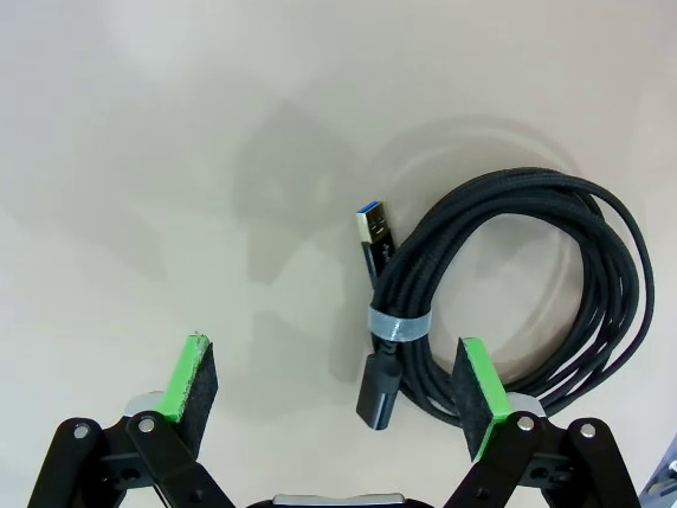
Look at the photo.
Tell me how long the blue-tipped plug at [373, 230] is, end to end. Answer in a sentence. Measured end to end, the blue-tipped plug at [373, 230] is approximately 2.5 cm.
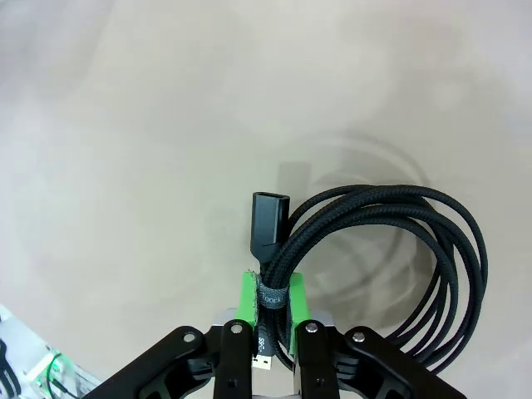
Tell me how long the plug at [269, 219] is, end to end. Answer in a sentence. Measured end to end, the plug at [269, 219] is approximately 3.4 cm.
